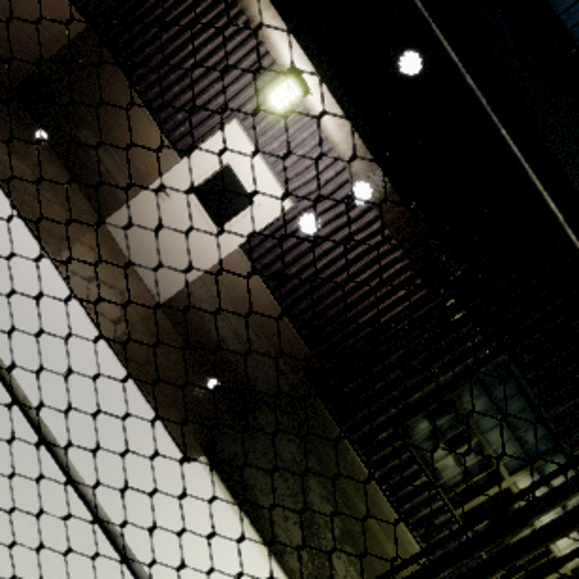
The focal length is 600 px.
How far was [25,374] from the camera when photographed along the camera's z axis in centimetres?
483

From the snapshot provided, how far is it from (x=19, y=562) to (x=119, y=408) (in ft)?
8.43

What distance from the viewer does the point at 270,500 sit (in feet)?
22.1

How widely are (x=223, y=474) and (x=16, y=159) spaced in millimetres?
4609

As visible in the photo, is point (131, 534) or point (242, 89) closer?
point (131, 534)

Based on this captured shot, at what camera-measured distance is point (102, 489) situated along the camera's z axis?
183 inches

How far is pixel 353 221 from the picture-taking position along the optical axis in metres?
8.91

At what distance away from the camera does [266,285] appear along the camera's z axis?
8964 mm

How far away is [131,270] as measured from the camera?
9.17 metres

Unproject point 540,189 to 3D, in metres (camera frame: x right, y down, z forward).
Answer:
(0.67, -0.25, 1.68)

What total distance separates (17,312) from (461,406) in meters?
4.62

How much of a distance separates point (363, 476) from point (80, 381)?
322 centimetres

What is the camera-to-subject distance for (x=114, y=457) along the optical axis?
16.8ft

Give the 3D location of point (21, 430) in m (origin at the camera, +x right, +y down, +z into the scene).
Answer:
(-1.92, 1.04, 4.27)

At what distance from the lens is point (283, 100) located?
7813 mm

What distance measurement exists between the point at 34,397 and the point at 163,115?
576 cm

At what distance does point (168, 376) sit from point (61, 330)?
1.93 meters

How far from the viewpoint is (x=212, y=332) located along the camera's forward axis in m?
9.08

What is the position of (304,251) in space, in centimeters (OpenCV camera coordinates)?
(22, -45, 898)
